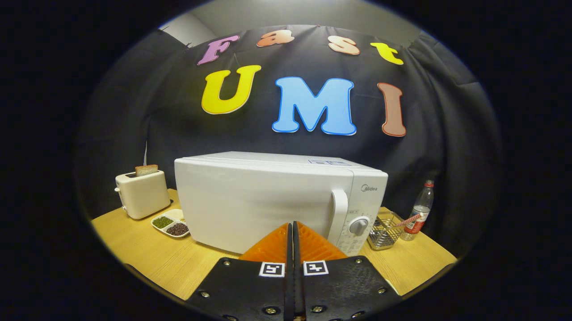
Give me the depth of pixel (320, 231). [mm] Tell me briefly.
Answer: Depth: 223 millimeters.
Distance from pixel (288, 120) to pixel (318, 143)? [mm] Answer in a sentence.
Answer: I'd say 162 millimeters.
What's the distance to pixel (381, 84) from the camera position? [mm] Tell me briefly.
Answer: About 493 millimeters.
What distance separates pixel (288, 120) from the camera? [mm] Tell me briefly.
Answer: Somewhere near 559 millimeters.
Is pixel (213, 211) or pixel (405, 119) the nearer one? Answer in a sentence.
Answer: Pixel (213, 211) is closer.
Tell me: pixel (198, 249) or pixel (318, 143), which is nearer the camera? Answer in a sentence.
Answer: Pixel (198, 249) is the nearer one.
